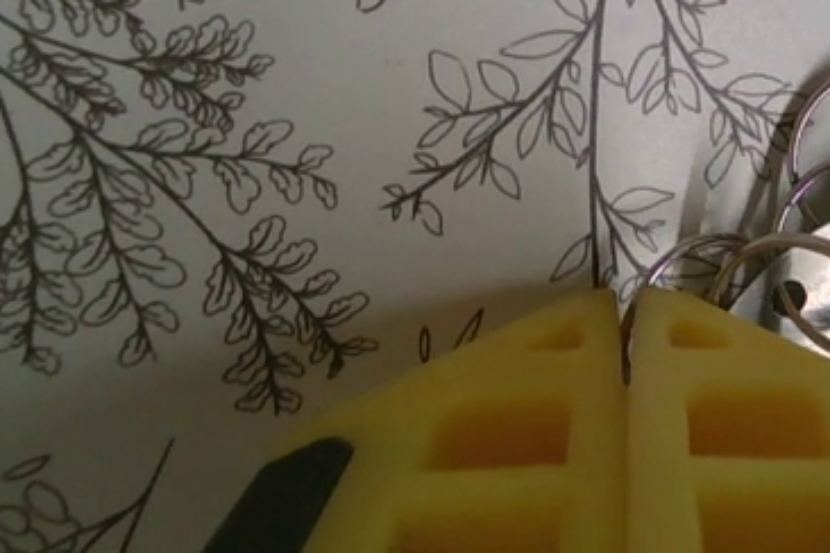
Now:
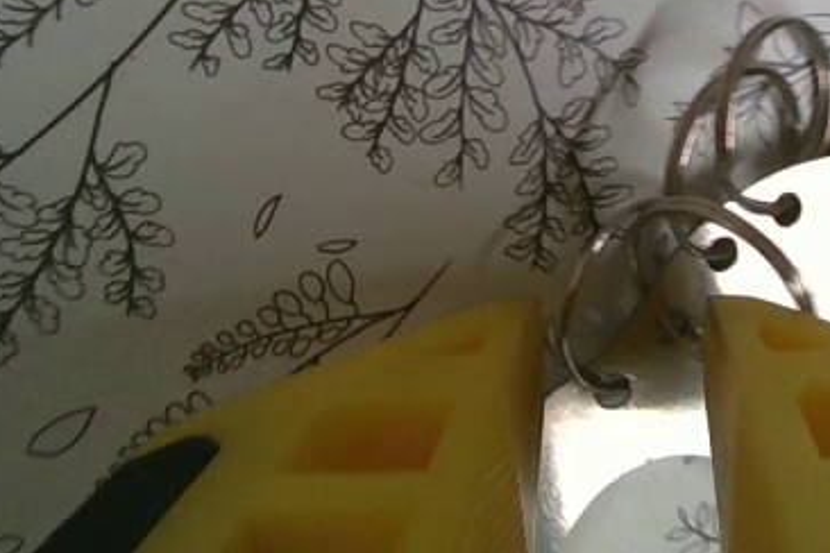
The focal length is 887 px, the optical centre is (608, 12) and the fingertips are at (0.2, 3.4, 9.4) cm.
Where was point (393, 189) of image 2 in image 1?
[72, 387]
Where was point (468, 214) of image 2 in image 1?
[175, 383]
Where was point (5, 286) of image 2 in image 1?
out of view
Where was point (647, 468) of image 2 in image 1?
out of view
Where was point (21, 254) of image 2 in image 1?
out of view
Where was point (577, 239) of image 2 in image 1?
[318, 367]
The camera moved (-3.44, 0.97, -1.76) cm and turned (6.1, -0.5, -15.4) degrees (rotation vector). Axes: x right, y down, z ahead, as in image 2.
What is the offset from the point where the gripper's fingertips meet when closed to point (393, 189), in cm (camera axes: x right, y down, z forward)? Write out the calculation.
Match in image 1: (72, 387)
Lens distortion: small
With the camera's turn undone = (72, 387) rotated by (-6.1, 0.5, 15.4) degrees = (-36, 335)
Disparity in x = -36 - 393 = -429 px
Pixels from centre = -36 - 608 = -644 px
Depth = (focal length * move right - pixels from centre * move ahead) / disparity = (887 * (-3.44) - (-644) * (-1.76)) / (-429) = (-3051.28 - 1133.44) / (-429) = -4184.72 / (-429) = 9.8 cm
Right of the camera = (x - centre x) * depth / focal length = (393 - 608) * 9.8 / 887 = -2.4 cm
Down from the camera = (y - centre y) * depth / focal length = (189 - 12) * 9.8 / 887 = 2.0 cm
Offset = (right, down, depth) - fingertips = (-2.4, 2.0, 9.8) - (0.2, 3.4, 9.4) = (-2.6, -1.4, 0.4) cm
If I closed now, would that point be between the fingertips? maybe
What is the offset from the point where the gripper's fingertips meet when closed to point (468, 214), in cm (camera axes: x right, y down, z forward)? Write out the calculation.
Match in image 1: (175, 383)
Lens distortion: small
With the camera's turn undone = (175, 383) rotated by (-6.1, 0.5, 15.4) degrees = (67, 360)
Disparity in x = 67 - 468 = -401 px
Pixels from centre = 67 - 608 = -541 px
Depth = (focal length * move right - pixels from centre * move ahead) / disparity = (887 * (-3.44) - (-541) * (-1.76)) / (-401) = (-3051.28 - 952.16) / (-401) = -4003.44 / (-401) = 10.0 cm
Right of the camera = (x - centre x) * depth / focal length = (468 - 608) * 10.0 / 887 = -1.6 cm
Down from the camera = (y - centre y) * depth / focal length = (214 - 12) * 10.0 / 887 = 2.3 cm
Offset = (right, down, depth) - fingertips = (-1.6, 2.3, 10.0) - (0.2, 3.4, 9.4) = (-1.8, -1.1, 0.6) cm
If I closed now, would that point be between the fingertips? maybe
